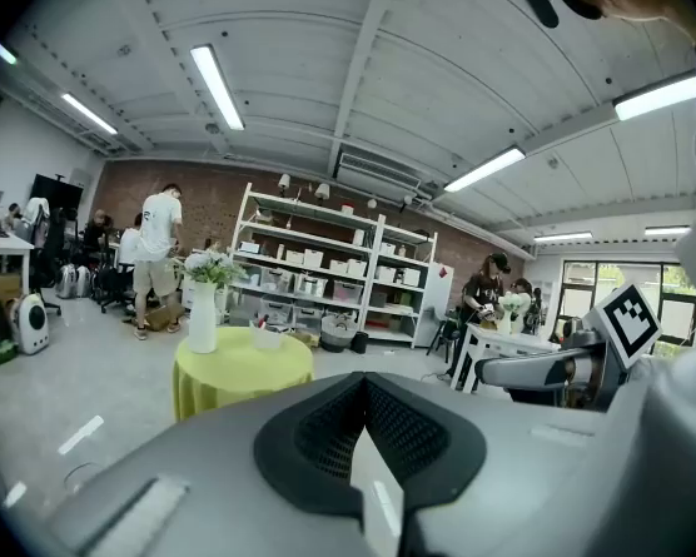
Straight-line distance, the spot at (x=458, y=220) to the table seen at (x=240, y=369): 3.79 m.
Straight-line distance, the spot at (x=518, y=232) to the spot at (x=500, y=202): 1.49 m.
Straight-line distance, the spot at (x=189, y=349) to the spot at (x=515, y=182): 3.61 m.
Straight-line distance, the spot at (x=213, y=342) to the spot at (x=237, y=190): 3.10 m.
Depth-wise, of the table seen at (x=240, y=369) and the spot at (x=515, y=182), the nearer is the table seen at (x=240, y=369).
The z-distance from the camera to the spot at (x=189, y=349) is 0.49 m.
